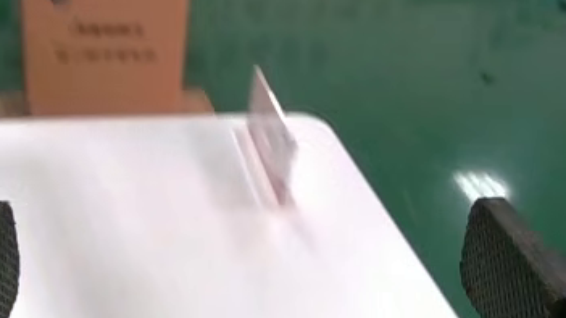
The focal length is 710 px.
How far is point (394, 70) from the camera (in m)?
2.874
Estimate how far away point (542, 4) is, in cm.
336.5
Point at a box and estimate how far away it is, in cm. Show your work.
Position in the image: (102, 37)
Edges: (22, 16), (188, 13)
Apparent size = √((188 − 22)² + (16 − 13)²) = 166 px
Real size ≈ 37.0 cm
Depth = focal length × real size / apparent size = 710 × 37.0 / 166 = 158.3 cm
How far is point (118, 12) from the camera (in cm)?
157.8
